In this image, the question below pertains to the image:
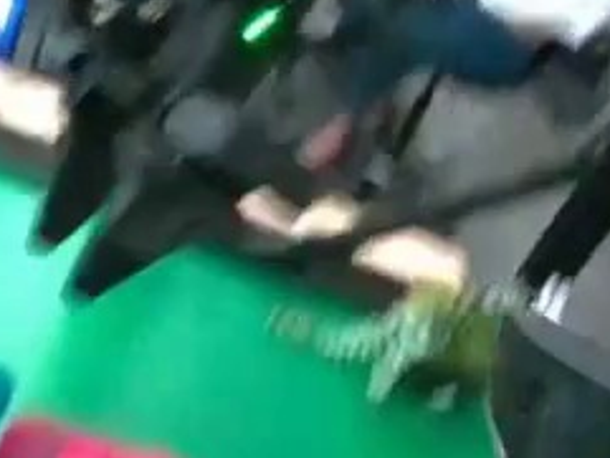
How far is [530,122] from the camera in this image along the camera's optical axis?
4305 millimetres

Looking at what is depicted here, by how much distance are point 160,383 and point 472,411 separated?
293 millimetres

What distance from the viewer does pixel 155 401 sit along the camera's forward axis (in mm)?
598

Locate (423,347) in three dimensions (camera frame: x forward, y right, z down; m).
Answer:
(0.690, 0.092, 0.096)

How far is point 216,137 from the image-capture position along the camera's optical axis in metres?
0.28

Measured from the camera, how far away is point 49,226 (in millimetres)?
374

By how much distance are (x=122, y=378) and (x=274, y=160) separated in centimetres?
35.8

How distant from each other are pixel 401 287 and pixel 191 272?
8.90 inches

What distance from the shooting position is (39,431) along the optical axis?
0.45 m

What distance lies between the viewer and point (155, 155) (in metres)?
0.32

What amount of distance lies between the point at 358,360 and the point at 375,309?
8.7 cm

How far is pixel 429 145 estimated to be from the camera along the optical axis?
142.79 inches

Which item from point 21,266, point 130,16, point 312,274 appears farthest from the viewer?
point 312,274

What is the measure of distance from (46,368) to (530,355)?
52.6 centimetres

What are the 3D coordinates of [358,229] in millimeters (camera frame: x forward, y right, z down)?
(794, 47, 0)

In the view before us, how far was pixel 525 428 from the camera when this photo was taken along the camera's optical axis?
103 millimetres

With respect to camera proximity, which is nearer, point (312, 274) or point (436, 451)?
point (436, 451)

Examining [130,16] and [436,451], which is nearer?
[130,16]

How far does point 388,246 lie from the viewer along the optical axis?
0.91 m

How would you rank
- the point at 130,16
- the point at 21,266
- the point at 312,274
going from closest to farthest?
the point at 130,16 < the point at 21,266 < the point at 312,274

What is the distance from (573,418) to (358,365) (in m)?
0.66

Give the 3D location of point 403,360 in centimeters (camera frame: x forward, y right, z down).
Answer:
(69.3, 7.7, 10.7)
